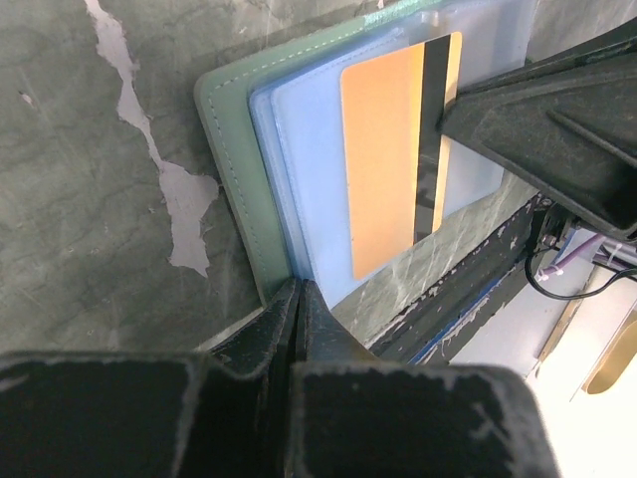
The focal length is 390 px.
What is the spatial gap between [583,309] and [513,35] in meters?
0.74

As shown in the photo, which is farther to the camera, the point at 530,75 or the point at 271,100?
the point at 530,75

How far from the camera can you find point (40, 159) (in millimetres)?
81

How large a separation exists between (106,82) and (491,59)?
145mm

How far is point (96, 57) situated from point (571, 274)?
68.7 cm

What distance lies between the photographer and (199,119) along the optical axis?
10.1cm

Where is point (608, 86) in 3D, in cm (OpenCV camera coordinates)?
(9.4, -5.0, 12.5)

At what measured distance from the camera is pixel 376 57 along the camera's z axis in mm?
121

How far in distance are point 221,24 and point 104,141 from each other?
0.04 metres

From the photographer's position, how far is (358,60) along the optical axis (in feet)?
0.38

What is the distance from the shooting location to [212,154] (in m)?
0.11

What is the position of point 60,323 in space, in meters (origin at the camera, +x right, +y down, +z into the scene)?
(-0.066, 0.021, 0.099)

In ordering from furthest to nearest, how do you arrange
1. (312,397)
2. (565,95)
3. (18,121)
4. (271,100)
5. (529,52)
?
1. (529,52)
2. (565,95)
3. (271,100)
4. (18,121)
5. (312,397)

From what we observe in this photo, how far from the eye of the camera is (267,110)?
10.4cm

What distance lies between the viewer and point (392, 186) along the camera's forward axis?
0.15 metres

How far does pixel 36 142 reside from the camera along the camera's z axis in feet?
0.26

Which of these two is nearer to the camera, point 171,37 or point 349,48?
point 171,37

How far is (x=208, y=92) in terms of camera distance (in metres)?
0.09

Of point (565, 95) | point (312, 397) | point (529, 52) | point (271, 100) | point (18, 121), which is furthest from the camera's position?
point (529, 52)

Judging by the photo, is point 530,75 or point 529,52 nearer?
point 530,75

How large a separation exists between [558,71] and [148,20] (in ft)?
0.44

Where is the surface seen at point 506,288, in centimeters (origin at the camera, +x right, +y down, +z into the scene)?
(17.0, 4.2, 35.0)

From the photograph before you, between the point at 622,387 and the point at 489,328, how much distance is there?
636mm
